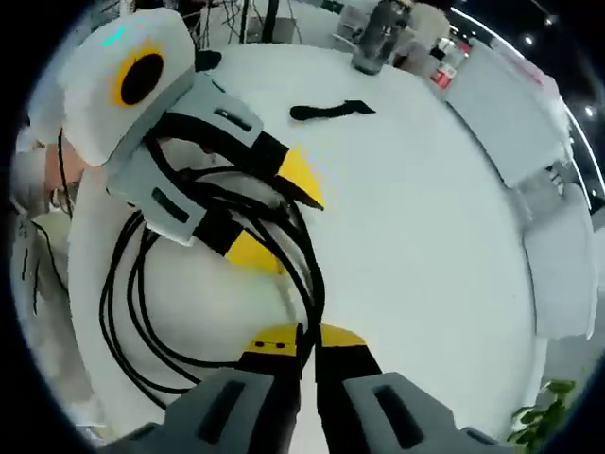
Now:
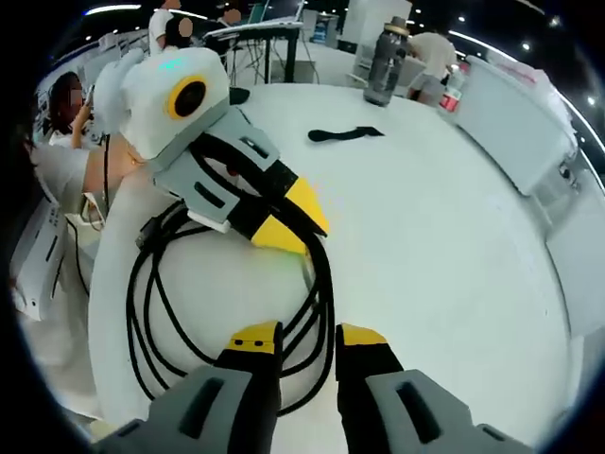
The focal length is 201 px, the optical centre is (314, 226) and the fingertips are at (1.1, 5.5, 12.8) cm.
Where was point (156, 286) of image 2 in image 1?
[135, 298]
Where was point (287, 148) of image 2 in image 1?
[270, 120]
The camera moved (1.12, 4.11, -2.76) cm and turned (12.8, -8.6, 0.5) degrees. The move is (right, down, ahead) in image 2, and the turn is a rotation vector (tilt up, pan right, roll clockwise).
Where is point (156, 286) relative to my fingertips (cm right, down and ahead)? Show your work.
In image 1: (135, 298)
Lens distortion: too large to triangulate
Depth ≈ 11.7 cm
Right of the camera ≈ -12.5 cm
Down from the camera ≈ 4.7 cm
From the fingertips = (right, down, depth) - fingertips = (-12.5, 4.7, 11.7) - (1.1, 5.5, 12.8) = (-13.6, -0.8, -1.1) cm
Would the fingertips close on that exact spot? no
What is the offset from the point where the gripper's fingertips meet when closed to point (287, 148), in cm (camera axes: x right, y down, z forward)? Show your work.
In image 1: (270, 120)
Lens distortion: too large to triangulate
Depth ≈ 23.5 cm
Right of the camera ≈ -3.3 cm
Down from the camera ≈ -9.9 cm
From the fingertips = (right, down, depth) - fingertips = (-3.3, -9.9, 23.5) - (1.1, 5.5, 12.8) = (-4.4, -15.4, 10.7) cm
Would the fingertips close on that exact spot? no
